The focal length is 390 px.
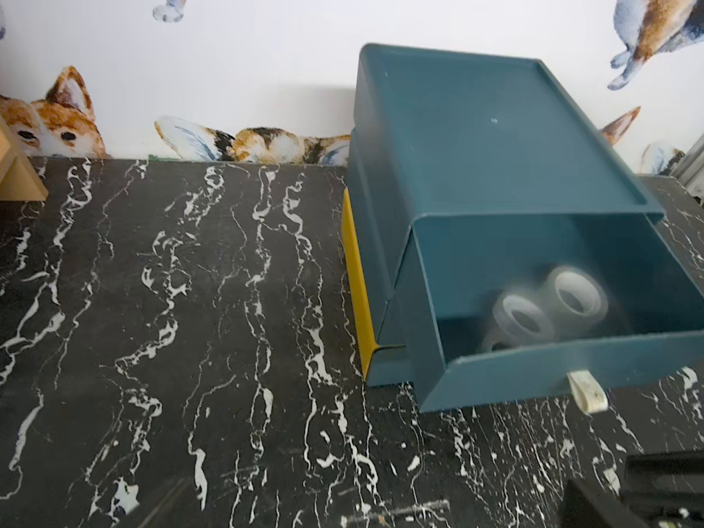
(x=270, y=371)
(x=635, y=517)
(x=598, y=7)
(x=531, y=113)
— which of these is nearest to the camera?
(x=635, y=517)

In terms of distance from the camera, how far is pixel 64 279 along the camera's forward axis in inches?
17.16

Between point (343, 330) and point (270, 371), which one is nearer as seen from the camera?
point (270, 371)

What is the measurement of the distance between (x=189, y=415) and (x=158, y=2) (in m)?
0.417

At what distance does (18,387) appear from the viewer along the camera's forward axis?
1.197ft

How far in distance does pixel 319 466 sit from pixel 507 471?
17.8 cm

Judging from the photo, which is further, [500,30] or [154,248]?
[500,30]

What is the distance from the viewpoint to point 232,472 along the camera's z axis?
33.5 centimetres

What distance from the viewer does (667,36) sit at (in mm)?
540

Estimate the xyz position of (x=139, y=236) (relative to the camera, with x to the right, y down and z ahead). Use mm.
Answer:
(-248, -29, 481)

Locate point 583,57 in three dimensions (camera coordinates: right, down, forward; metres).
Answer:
(0.338, -0.281, 0.550)

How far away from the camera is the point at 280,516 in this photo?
319 millimetres

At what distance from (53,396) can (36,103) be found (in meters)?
0.367

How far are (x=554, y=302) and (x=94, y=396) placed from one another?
398mm

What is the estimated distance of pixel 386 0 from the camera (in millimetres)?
473

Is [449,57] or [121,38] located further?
[121,38]

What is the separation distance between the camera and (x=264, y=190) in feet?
1.816

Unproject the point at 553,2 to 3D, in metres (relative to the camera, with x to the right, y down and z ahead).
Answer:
(0.261, -0.316, 0.493)

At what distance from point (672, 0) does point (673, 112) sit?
0.197 meters

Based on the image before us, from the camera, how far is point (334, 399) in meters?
0.382

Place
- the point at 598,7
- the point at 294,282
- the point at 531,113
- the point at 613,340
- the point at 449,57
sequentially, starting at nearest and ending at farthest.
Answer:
the point at 613,340 < the point at 531,113 < the point at 449,57 < the point at 294,282 < the point at 598,7

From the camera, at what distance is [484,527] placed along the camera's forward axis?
0.323m

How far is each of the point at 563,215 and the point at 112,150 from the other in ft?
1.955
